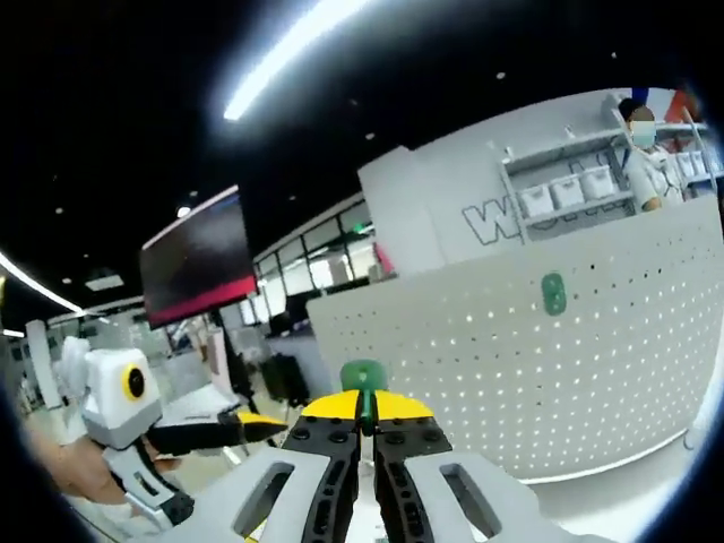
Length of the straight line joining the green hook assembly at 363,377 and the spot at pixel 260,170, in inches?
around 126.8 in
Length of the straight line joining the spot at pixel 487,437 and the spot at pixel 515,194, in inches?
around 79.7 in
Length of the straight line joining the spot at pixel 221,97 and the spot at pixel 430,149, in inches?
around 96.5 in
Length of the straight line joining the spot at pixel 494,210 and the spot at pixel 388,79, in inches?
around 70.5 in
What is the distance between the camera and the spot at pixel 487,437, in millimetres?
around 253 mm
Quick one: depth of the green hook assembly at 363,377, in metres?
around 0.120 m
